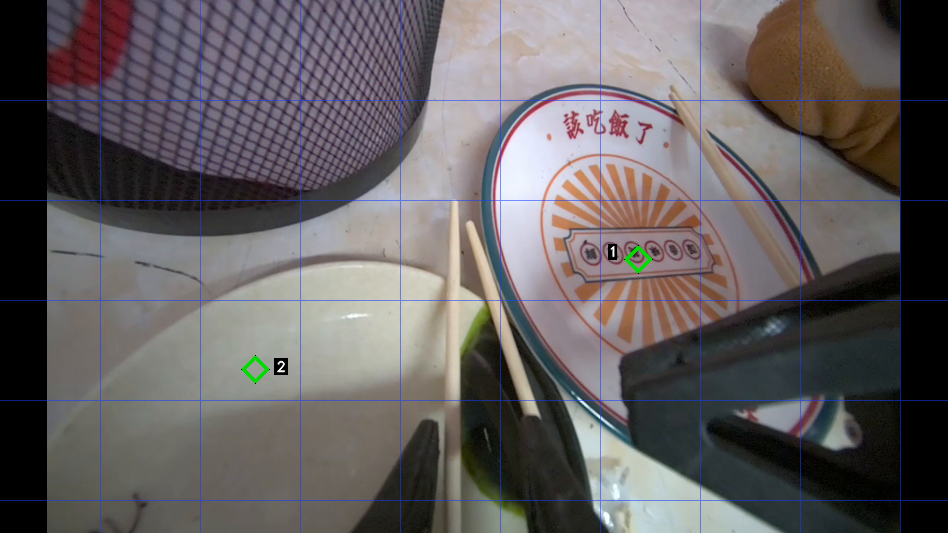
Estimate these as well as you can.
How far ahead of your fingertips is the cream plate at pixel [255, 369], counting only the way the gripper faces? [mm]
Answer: 12mm
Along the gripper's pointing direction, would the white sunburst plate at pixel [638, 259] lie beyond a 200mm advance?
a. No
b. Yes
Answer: a
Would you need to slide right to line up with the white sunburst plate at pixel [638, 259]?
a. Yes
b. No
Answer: a
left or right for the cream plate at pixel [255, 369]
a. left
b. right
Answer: a
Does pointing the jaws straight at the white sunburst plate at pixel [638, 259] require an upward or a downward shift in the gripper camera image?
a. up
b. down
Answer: a
